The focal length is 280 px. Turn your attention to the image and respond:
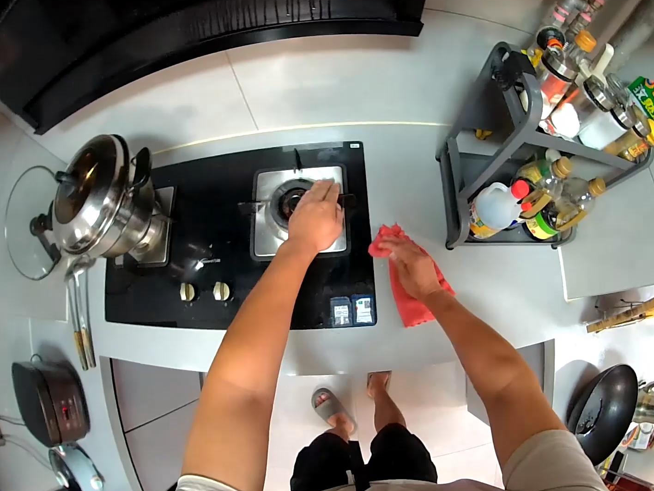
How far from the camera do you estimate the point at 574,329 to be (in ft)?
1.669

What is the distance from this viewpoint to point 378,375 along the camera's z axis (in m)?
1.163

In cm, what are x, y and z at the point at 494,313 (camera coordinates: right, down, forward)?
(38.1, 15.8, 55.7)

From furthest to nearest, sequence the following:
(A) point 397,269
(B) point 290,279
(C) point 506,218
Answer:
1. (A) point 397,269
2. (C) point 506,218
3. (B) point 290,279

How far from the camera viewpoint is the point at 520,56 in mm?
244

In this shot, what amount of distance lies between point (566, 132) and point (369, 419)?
1323 millimetres

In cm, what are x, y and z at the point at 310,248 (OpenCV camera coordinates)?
(-2.5, 0.4, 44.5)

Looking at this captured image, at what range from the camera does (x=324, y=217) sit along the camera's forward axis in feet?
1.556

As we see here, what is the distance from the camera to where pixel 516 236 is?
0.587m

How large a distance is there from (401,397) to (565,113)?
1359mm

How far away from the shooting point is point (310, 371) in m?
0.625

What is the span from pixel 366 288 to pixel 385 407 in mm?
664

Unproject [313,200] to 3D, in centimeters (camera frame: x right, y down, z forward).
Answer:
(-2.6, -8.1, 51.1)

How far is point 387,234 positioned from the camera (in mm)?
585

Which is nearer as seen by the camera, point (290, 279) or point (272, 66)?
point (290, 279)

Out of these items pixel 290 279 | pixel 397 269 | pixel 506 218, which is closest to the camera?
pixel 290 279

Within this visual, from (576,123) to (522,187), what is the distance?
153 millimetres

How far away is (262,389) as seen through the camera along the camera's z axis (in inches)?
11.35

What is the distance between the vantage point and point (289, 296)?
1.258 feet

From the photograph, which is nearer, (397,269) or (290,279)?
(290,279)

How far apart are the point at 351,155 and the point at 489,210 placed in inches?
13.82

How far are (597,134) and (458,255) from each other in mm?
404

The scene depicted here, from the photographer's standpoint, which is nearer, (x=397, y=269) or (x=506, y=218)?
(x=506, y=218)
